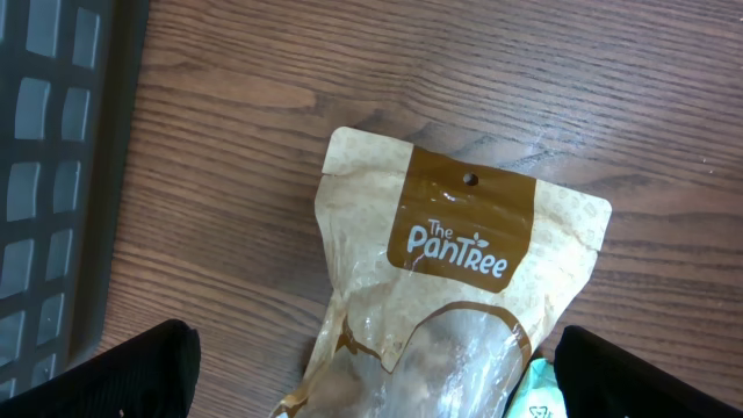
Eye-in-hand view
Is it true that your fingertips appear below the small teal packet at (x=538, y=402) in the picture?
no
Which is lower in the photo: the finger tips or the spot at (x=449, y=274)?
the finger tips
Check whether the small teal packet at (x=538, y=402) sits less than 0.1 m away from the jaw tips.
no
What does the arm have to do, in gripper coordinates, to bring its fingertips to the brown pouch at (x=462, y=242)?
right by 0.044 m; down by 0.022 m; forward by 0.086 m
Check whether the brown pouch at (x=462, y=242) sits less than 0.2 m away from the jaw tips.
yes
